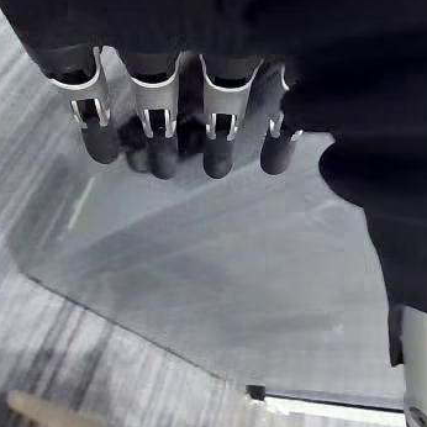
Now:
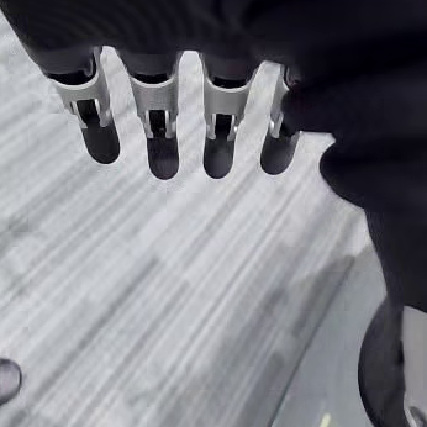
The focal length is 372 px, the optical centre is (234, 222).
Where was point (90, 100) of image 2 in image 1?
on the gripper
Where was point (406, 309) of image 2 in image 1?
on the gripper
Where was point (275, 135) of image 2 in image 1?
on the gripper
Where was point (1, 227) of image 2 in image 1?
out of view
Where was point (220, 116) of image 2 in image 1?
on the gripper
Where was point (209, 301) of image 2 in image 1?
out of view
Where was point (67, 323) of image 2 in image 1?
out of view
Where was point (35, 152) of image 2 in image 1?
out of view
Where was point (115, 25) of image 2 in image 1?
on the gripper
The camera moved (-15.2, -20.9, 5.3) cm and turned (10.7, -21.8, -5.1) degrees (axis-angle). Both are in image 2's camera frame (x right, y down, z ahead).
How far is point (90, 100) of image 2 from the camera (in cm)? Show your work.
In image 1: it moves with the camera, so can't triangulate
Depth ≈ 13.7 cm
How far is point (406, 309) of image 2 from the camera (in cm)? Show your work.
In image 1: it moves with the camera, so can't triangulate
Depth ≈ 6.7 cm
